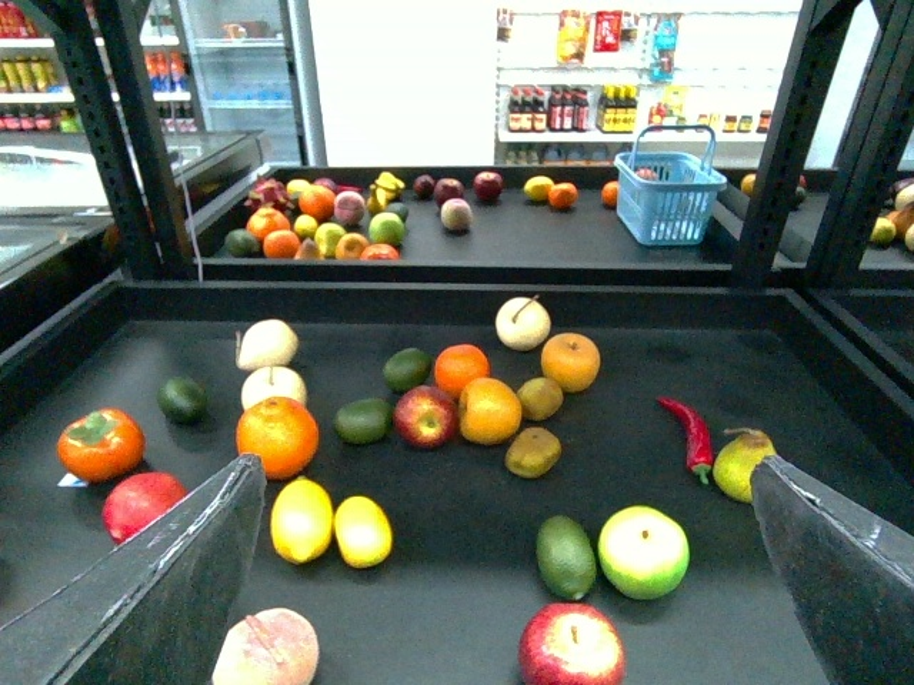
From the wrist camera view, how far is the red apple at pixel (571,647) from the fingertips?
43.4 centimeters

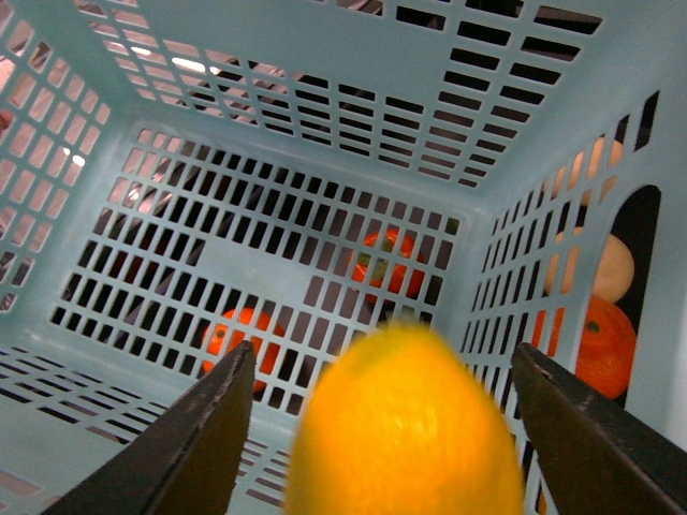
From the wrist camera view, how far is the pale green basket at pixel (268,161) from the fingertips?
28.8 centimeters

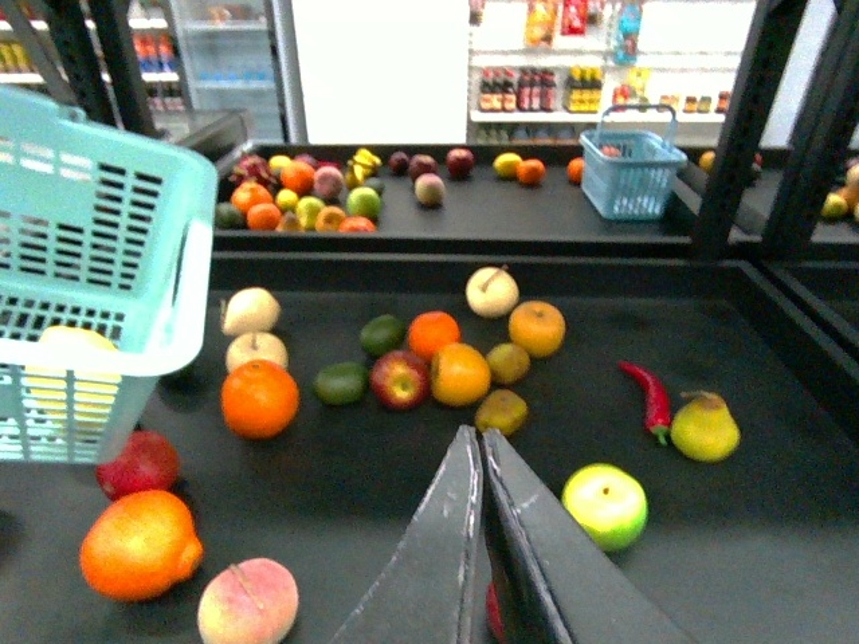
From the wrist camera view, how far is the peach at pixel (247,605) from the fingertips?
44.8 centimeters

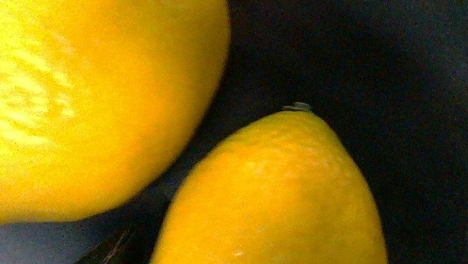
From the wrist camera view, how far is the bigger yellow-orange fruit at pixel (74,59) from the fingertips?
6.7 centimeters

